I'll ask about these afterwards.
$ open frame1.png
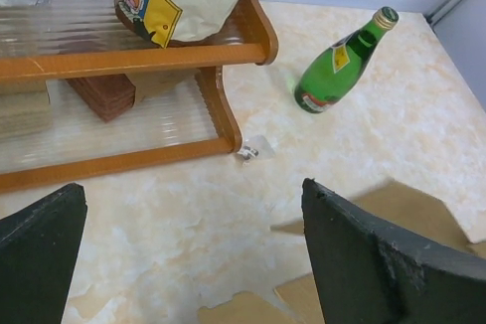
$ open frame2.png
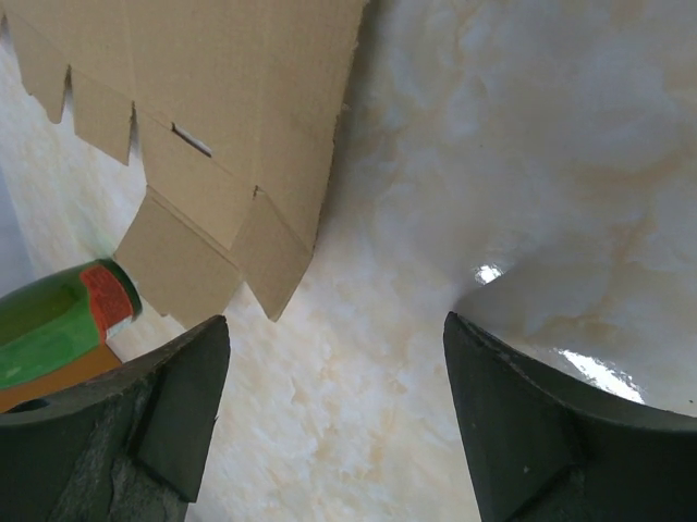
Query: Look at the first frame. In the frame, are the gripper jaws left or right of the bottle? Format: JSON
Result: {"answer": "left"}
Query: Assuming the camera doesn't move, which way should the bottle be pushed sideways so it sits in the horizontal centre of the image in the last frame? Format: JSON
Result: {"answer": "right"}
